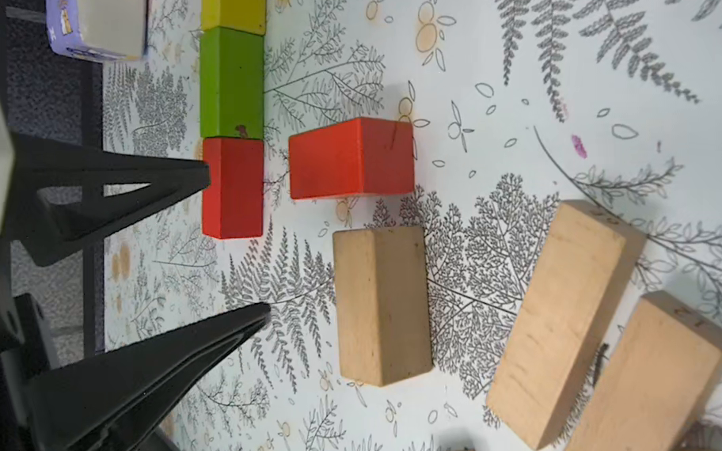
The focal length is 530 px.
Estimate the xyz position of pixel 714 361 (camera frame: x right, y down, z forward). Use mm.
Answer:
(90, 32, 126)

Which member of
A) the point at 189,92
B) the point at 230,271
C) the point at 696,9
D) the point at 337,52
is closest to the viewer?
the point at 696,9

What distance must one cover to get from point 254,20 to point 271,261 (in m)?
0.14

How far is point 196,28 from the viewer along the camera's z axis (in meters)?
0.43

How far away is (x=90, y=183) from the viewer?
0.21 metres

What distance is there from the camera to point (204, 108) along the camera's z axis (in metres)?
0.34

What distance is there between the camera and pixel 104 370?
0.612 ft

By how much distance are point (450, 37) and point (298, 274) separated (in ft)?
0.53

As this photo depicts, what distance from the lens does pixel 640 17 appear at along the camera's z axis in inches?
5.96

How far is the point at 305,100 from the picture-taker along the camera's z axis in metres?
0.30

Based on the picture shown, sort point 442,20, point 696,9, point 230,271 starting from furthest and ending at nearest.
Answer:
point 230,271 → point 442,20 → point 696,9

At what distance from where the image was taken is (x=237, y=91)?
0.33 m

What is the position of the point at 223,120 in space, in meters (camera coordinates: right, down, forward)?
(-0.080, -0.059, 0.329)

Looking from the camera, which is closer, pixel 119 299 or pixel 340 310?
pixel 340 310

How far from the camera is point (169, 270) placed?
1.617 ft

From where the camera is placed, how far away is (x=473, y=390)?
0.21m

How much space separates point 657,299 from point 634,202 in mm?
30

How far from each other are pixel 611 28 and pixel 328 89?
0.16 m

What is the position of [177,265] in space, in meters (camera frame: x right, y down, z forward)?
(-0.153, 0.031, 0.475)

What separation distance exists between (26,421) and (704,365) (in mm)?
193

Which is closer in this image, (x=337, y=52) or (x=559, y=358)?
(x=559, y=358)

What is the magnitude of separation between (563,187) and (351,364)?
0.11m

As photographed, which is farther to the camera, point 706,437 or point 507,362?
point 507,362
